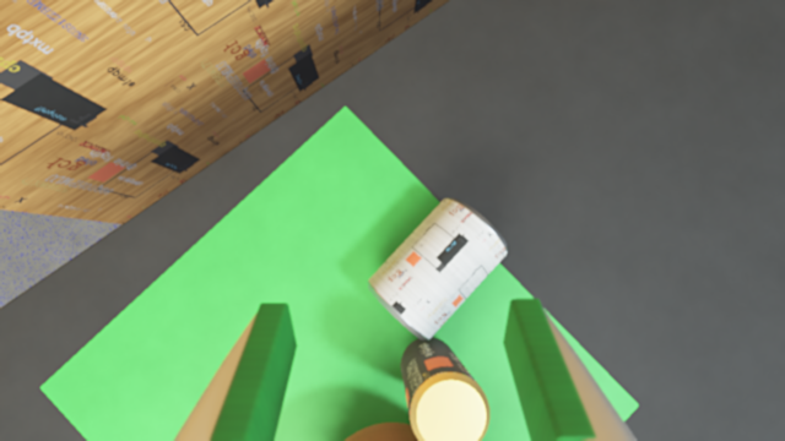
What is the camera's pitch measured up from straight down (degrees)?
approximately 5 deg
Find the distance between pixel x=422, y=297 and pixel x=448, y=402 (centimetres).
approximately 8.7 centimetres
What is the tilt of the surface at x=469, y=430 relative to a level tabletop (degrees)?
approximately 0 deg
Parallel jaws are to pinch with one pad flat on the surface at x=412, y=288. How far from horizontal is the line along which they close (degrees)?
approximately 79 deg
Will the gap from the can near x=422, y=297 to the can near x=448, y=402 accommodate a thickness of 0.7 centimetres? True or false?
false
